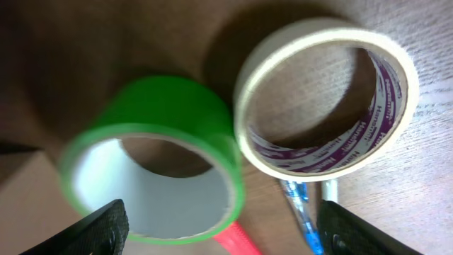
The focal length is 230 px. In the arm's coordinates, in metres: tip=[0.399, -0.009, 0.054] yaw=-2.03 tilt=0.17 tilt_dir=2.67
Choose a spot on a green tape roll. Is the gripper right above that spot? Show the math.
Green tape roll: pixel (165, 108)
Spot straight below the gripper: (224, 187)
Offset right in the picture ≈ -0.024 m
Offset up in the picture ≈ 0.034 m
Picture right, in the arm's axes = (cos(yaw), sin(yaw)) = (cos(-2.03), sin(-2.03)) = (-0.443, -0.896)
Picture up, in the arm's axes = (-sin(yaw), cos(yaw)) = (0.896, -0.443)
Move = offset right × picture right + offset up × picture up = -0.024 × (-0.443, -0.896) + 0.034 × (0.896, -0.443) = (0.041, 0.006) m
New position = tip + move = (0.399, -0.009) + (0.041, 0.006) = (0.440, -0.003) m
Length of the move = √(0.041² + 0.006²) = 0.041 m
Lined up (within 0.02 m)? 0.041 ≥ 0.02, so no
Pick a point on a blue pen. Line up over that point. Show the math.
Blue pen: pixel (294, 188)
Spot straight below the gripper: (224, 187)
Offset right in the picture ≈ 0.053 m
Offset up in the picture ≈ -0.053 m
Picture right, in the arm's axes = (cos(yaw), sin(yaw)) = (cos(-2.03), sin(-2.03)) = (-0.443, -0.896)
Picture up, in the arm's axes = (-sin(yaw), cos(yaw)) = (0.896, -0.443)
Move = offset right × picture right + offset up × picture up = 0.053 × (-0.443, -0.896) + (-0.053) × (0.896, -0.443) = (-0.071, -0.024) m
New position = tip + move = (0.399, -0.009) + (-0.071, -0.024) = (0.328, -0.033) m
Length of the move = √((-0.071)² + (-0.024)²) = 0.075 m
Lined up before moving (within 0.02 m)? 0.075 ≥ 0.02, so no
